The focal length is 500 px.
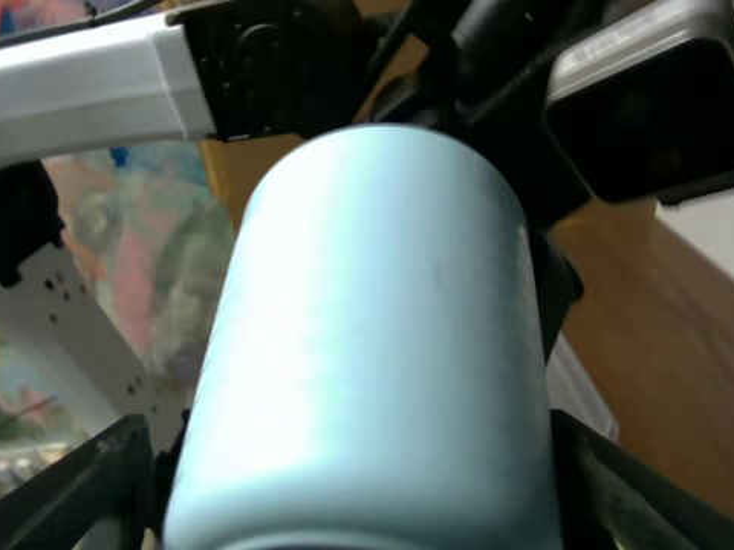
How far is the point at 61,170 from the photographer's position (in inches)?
33.93

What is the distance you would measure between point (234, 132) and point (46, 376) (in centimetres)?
25.7

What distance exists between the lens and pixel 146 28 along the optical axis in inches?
7.90

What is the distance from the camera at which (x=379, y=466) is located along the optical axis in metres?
0.06

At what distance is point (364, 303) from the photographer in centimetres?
8.2

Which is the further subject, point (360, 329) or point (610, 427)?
point (610, 427)

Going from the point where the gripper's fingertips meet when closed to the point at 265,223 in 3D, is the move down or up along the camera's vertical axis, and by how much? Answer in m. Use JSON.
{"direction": "up", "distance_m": 0.045}

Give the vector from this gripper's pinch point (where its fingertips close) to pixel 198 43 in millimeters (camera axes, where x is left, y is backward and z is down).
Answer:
(65, -104, -129)

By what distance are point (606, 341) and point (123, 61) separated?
26.91 inches

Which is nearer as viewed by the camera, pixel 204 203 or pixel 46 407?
pixel 204 203

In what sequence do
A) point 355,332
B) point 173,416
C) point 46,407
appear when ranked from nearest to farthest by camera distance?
1. point 355,332
2. point 173,416
3. point 46,407

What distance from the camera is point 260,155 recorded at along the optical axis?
33.84 inches

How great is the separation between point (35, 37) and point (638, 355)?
2.352 ft

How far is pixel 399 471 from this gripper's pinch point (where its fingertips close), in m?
0.03

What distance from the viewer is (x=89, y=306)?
1.203 feet

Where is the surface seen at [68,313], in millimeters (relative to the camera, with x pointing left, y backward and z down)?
(215, -347, 28)

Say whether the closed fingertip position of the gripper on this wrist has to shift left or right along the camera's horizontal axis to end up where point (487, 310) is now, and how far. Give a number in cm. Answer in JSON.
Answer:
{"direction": "right", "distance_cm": 2.5}

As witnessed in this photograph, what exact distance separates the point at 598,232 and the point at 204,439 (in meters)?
0.99

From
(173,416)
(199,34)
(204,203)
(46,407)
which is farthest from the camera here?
(46,407)

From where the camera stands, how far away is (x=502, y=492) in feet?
0.22

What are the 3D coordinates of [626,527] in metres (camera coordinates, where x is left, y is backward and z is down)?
(-0.035, -0.068, 0.034)

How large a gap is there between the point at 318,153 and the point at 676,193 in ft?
0.33

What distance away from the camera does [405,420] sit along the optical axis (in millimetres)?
69

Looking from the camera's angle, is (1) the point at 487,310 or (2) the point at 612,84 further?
(2) the point at 612,84

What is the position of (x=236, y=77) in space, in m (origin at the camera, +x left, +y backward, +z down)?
(0.054, -0.203, -0.082)

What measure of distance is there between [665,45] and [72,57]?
0.22 meters

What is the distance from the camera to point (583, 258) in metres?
0.88
